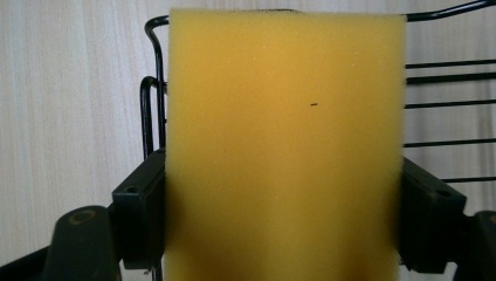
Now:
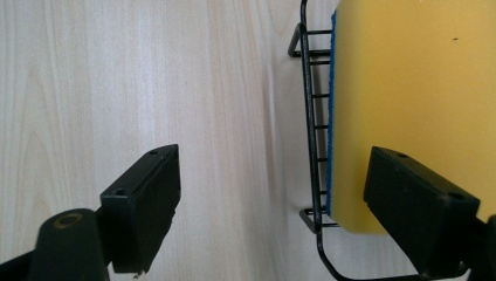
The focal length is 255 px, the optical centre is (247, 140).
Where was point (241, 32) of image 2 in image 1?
[124, 70]
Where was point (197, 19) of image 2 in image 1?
[75, 56]
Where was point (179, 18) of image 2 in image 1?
[56, 55]
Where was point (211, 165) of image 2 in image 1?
hidden
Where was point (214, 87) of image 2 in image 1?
[95, 132]
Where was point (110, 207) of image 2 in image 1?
on the gripper
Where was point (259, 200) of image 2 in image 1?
hidden
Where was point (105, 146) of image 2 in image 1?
out of view
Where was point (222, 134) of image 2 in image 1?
[104, 184]
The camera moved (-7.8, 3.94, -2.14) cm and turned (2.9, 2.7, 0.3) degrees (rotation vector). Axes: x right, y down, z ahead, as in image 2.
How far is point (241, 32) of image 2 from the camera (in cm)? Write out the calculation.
Match in image 1: (124, 70)
Lens distortion: small
Without the rotation = (124, 70) rotated by (-2.9, -2.7, -0.3) degrees = (110, 83)
Disparity in x = 110 - 241 = -131 px
Pixels from centre = 110 - 247 = -137 px
Depth = (focal length * move right - pixels from centre * move ahead) / disparity = (255 * (-7.8) - (-137) * (-2.14)) / (-131) = (-1989 - 293.18) / (-131) = -2282.18 / (-131) = 17.4 cm
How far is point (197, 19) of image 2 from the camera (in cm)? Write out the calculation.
Match in image 1: (75, 56)
Lens distortion: small
Without the rotation = (75, 56) rotated by (-2.9, -2.7, -0.3) degrees = (59, 68)
Disparity in x = 59 - 197 = -138 px
Pixels from centre = 59 - 247 = -188 px
Depth = (focal length * move right - pixels from centre * move ahead) / disparity = (255 * (-7.8) - (-188) * (-2.14)) / (-138) = (-1989 - 402.32) / (-138) = -2391.32 / (-138) = 17.3 cm
